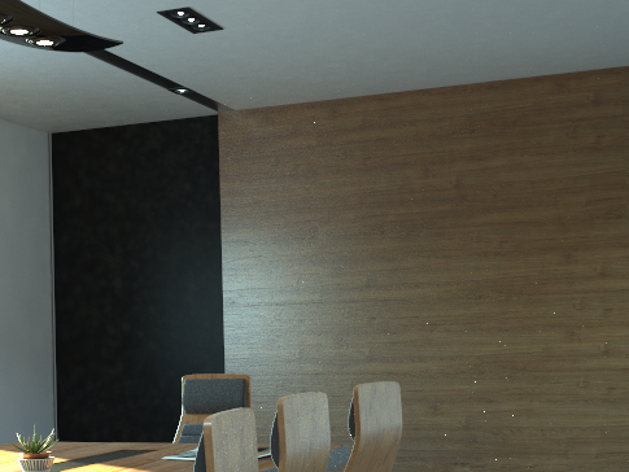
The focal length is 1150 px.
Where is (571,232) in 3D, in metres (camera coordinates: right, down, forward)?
(2.36, -0.02, 10.84)

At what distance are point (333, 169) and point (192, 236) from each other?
1722 millimetres

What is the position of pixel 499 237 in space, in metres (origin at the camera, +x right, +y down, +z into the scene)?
(1.74, 0.02, 11.04)

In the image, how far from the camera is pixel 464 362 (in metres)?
11.0

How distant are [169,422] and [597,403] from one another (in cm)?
439

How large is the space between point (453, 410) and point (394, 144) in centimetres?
265

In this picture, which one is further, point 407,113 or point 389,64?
point 407,113

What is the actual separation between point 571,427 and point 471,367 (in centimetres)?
106

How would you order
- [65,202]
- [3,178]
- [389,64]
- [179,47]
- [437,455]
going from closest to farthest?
[179,47], [389,64], [437,455], [3,178], [65,202]

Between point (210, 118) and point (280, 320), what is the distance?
90.7 inches

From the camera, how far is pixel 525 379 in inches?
428

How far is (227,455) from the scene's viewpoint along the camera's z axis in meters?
2.50

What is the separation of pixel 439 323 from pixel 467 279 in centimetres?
50

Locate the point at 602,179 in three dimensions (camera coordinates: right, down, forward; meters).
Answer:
(2.62, -0.51, 10.78)

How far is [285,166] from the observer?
11.8m

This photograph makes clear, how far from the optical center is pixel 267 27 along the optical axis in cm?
898

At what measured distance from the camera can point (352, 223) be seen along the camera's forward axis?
453 inches

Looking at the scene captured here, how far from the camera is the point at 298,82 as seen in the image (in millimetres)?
10866

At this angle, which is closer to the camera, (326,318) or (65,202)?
(326,318)

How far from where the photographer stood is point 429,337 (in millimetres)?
11175

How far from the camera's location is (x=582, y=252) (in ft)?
35.4

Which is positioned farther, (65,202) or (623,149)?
(65,202)

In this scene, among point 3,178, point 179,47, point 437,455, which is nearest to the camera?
point 179,47
